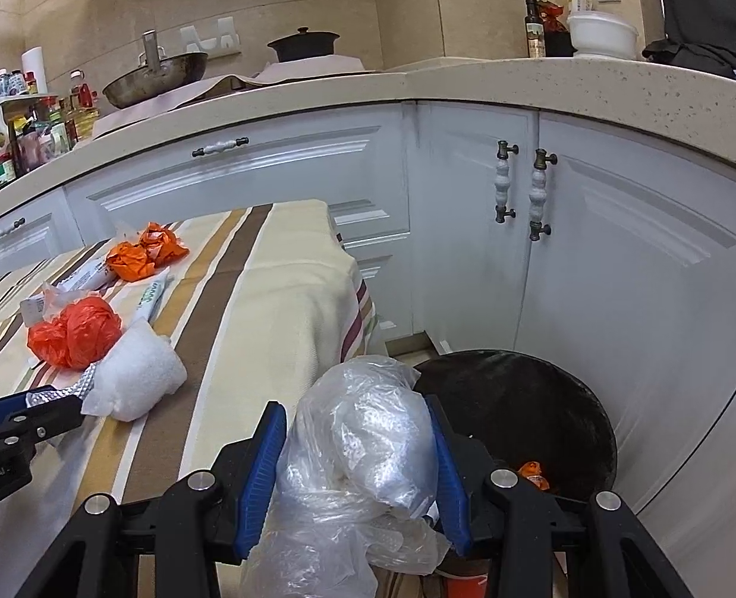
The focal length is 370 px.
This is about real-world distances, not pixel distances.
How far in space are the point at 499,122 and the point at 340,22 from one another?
951 mm

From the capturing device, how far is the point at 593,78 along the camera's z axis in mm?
243

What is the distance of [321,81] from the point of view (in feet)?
2.06

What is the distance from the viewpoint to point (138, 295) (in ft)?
0.95

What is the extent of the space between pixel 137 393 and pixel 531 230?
0.44 m

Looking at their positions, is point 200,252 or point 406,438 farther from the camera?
point 200,252

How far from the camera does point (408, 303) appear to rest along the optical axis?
3.213ft

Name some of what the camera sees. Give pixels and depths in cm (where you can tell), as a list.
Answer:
- clear bag (358, 455)
- bin (524, 414): 42.2 cm

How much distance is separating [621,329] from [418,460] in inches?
13.94

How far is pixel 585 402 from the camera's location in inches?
13.99

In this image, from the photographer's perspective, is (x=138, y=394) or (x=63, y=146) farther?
(x=63, y=146)

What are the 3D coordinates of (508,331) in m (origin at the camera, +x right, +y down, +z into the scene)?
(0.235, 0.052, 0.577)

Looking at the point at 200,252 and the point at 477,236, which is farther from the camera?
the point at 477,236

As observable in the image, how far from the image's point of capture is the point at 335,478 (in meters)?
0.09

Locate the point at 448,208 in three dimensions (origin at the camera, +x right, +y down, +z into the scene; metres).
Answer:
(0.161, -0.180, 0.703)

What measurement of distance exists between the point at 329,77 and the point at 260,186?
270 millimetres

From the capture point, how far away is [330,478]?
0.280 ft

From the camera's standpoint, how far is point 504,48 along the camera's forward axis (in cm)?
73.1
